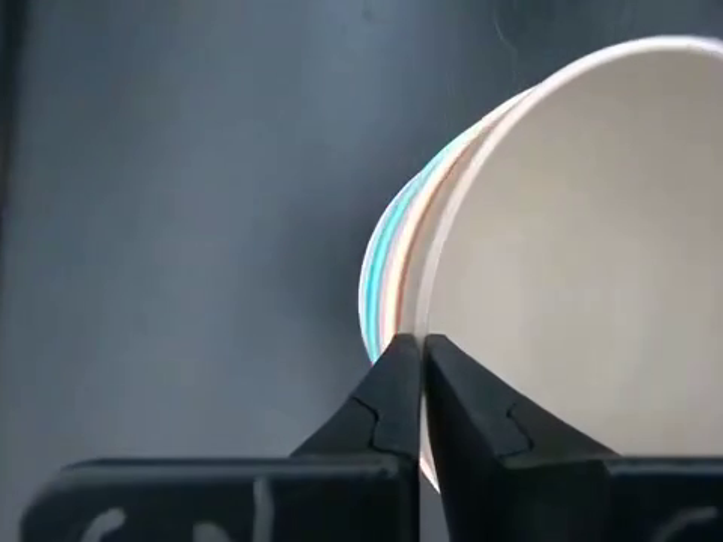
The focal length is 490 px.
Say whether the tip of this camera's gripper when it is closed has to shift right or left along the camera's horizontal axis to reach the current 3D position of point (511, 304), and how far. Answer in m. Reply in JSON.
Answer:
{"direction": "right", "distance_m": 0.038}

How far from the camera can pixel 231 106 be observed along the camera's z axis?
283mm

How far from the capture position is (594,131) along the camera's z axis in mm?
145

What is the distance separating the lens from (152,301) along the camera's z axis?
28.9cm

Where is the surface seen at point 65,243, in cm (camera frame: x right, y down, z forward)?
(-17.0, -1.6, 28.3)

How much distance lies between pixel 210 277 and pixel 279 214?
0.055 meters

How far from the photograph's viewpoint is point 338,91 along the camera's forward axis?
287mm

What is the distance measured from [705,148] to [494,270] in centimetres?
7.4

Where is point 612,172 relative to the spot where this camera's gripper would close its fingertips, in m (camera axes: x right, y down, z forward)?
(0.067, -0.052, 0.046)

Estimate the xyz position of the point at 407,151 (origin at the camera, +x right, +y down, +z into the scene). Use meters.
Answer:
(0.028, -0.072, 0.292)

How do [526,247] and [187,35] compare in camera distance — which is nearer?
[526,247]

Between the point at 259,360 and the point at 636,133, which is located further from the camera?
the point at 259,360

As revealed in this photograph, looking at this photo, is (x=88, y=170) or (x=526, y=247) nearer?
(x=526, y=247)

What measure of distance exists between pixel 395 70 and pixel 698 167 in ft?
0.604

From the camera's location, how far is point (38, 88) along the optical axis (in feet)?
0.904

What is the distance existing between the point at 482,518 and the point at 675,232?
14.1 centimetres

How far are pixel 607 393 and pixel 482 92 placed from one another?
19.7 cm

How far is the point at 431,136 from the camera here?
0.960 feet

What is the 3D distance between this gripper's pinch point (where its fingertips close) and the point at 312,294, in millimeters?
192

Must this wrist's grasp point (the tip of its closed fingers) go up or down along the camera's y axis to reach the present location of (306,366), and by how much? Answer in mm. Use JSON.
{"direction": "down", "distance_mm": 38}

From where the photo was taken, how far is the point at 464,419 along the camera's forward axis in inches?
2.79

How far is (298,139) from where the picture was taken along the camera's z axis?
0.944ft

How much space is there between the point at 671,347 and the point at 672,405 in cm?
2.0

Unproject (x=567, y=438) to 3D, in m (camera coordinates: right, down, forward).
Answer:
(0.026, 0.022, 0.061)

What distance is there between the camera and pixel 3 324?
0.284 m
